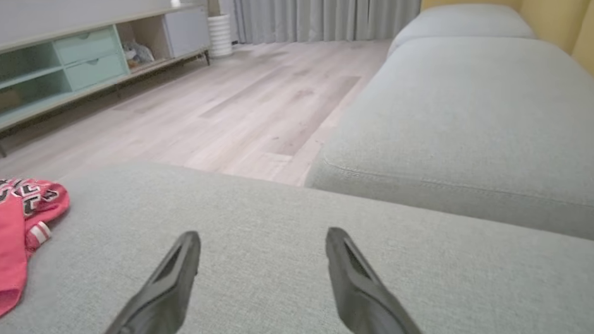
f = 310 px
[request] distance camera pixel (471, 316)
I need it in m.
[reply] 0.230 meters
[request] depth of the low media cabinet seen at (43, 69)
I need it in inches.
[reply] 69.4 inches
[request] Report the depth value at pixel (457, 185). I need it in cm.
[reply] 48.8 centimeters
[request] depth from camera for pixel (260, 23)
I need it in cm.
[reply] 390.7 centimeters
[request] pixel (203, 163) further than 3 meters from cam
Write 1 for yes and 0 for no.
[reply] 0
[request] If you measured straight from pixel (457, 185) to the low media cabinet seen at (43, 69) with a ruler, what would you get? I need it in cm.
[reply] 223.6 centimeters
